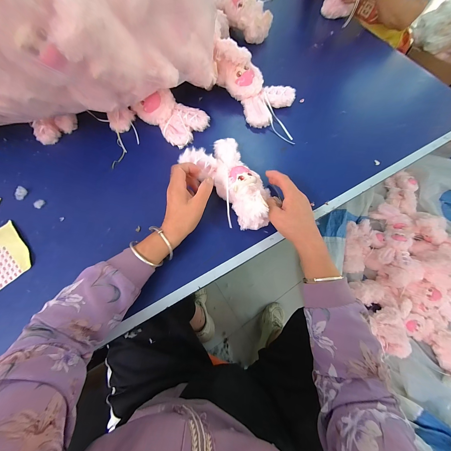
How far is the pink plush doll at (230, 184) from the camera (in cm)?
39.1
